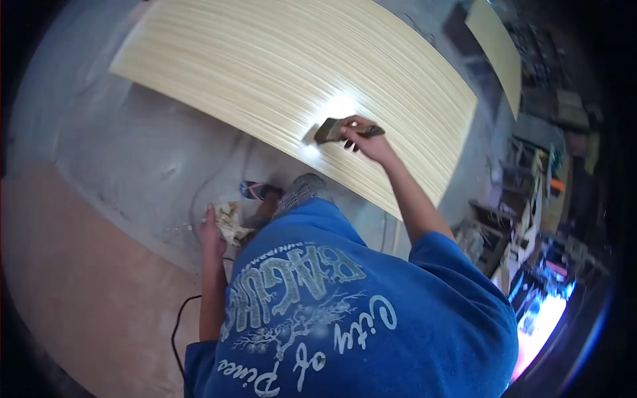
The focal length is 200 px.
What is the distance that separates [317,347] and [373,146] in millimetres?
381

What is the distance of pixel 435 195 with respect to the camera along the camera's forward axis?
768 mm

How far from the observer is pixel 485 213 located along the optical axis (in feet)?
5.456

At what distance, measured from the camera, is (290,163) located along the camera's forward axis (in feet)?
4.296

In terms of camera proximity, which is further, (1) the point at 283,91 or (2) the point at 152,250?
(2) the point at 152,250

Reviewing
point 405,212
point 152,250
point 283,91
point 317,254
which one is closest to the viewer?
point 317,254

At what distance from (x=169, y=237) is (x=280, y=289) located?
1385mm

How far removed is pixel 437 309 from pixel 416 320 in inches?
1.13

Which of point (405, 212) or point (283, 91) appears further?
point (283, 91)

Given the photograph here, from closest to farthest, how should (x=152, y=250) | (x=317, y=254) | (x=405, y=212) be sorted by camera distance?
(x=317, y=254), (x=405, y=212), (x=152, y=250)

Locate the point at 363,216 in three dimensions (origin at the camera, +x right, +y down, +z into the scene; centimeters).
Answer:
(41.0, 11.2, 153.8)

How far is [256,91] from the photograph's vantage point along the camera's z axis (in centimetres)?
55.5

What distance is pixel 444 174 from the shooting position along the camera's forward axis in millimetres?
748

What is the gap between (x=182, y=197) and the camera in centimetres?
124.3

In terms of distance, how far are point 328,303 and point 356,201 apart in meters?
1.336

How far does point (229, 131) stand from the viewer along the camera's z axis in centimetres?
126.7

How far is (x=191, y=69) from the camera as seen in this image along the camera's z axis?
1.624 feet

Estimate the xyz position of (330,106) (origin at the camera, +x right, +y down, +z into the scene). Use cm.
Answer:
(6.5, -30.8, 60.4)

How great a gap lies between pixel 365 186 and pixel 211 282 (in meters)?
0.562

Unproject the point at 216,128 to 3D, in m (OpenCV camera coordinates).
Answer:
(-0.659, -0.513, 1.258)

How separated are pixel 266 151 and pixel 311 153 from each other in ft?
2.415

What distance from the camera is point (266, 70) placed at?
1.786 ft

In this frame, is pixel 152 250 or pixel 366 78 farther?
pixel 152 250
